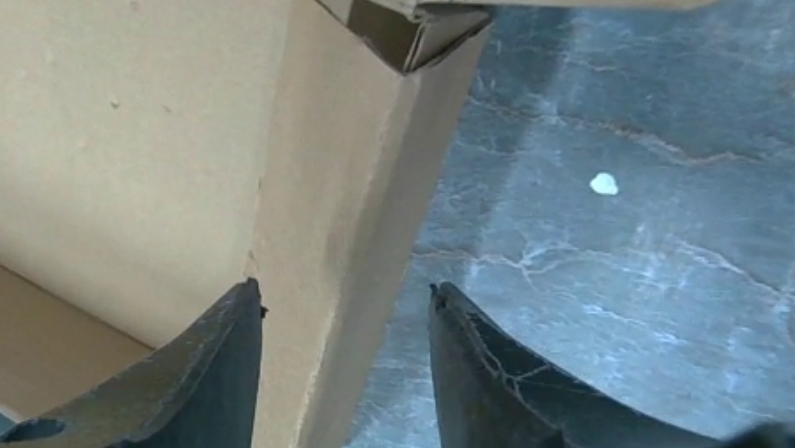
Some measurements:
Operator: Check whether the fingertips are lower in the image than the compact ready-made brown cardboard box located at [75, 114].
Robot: yes
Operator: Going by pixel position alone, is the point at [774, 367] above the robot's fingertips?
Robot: no
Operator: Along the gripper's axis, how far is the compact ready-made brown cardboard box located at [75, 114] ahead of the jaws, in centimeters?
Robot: 11.0
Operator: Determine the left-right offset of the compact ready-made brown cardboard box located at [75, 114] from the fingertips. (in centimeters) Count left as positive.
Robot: +10.0
